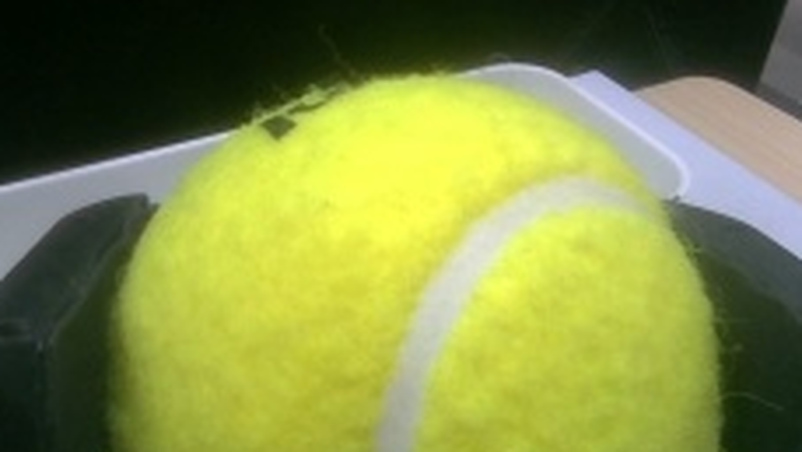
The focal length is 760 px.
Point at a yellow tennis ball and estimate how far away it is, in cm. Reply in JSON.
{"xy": [415, 341], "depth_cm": 6.2}
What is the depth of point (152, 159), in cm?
25.8
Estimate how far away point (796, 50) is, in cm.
193.7
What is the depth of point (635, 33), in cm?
128.3
